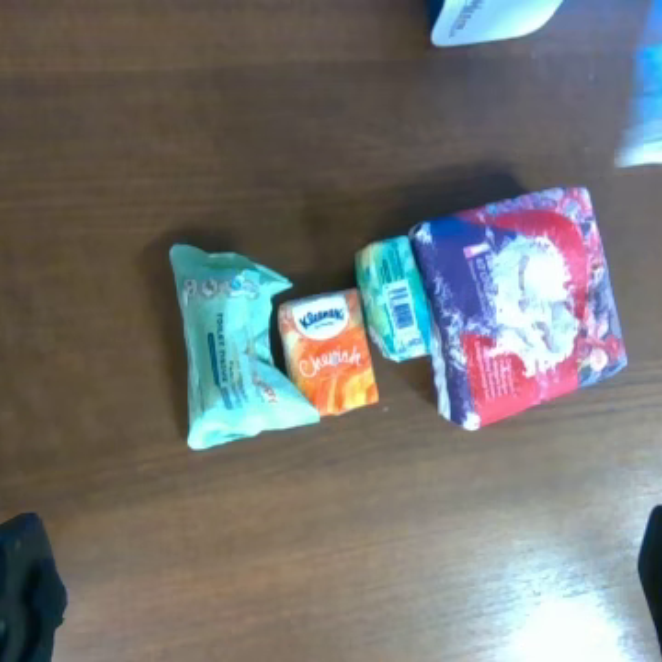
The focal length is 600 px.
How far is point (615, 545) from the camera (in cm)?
45.9
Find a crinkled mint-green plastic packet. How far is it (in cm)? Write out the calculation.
Location: (245, 398)
Endpoints: (236, 254), (254, 435)
Size in the image = √((254 − 236)² + (435 − 254)²) = 182 px
Physical size ≈ 11.2 cm
Depth = focal length × physical size / size in the image = 600 × 11.2 / 182 = 36.9 cm
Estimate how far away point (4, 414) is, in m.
0.367
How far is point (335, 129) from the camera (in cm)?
40.5
